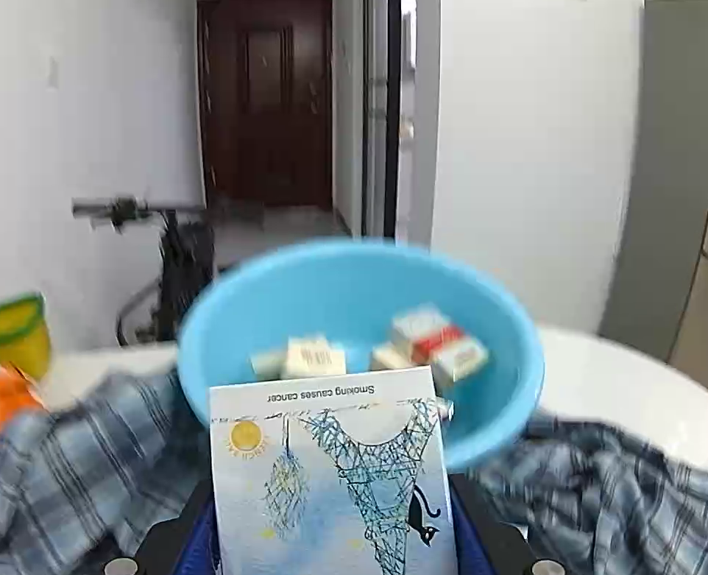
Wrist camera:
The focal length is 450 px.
**Question:** I want to know how far the point at <219, 55> is from the point at <30, 50>. (in centimetres)
**Answer:** About 315.5 cm apart.

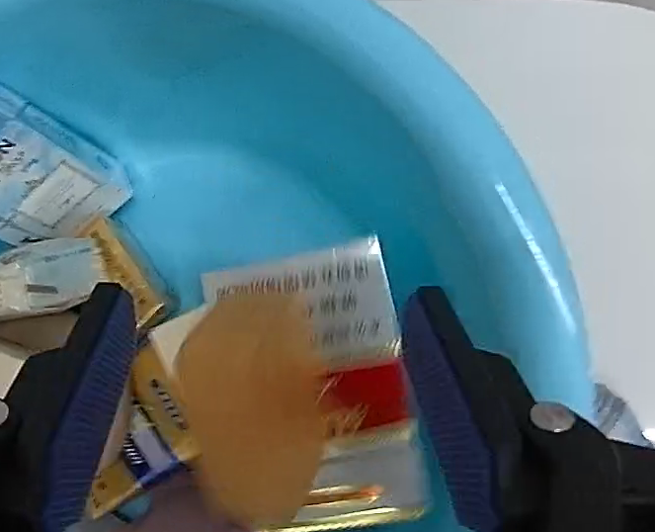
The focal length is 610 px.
**Question:** I want to know how far the point at <169, 472> is from the point at <647, 349>. (in centimetres)
**Answer:** About 22.9 cm apart.

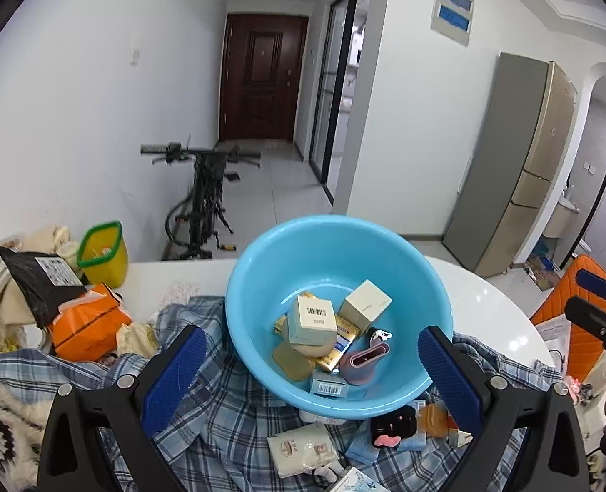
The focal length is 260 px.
**Question:** I want to know how far the point at <217, 339> is from the point at <380, 370>. (in centimetres)
**Answer:** About 24.8 cm apart.

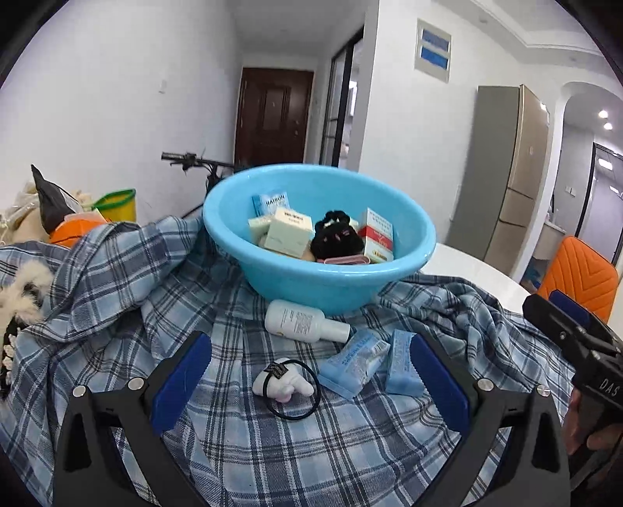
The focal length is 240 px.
**Question:** I want to know how far the point at <348, 88> is from the point at <162, 213>. (in centimetres)
**Answer:** About 215.6 cm apart.

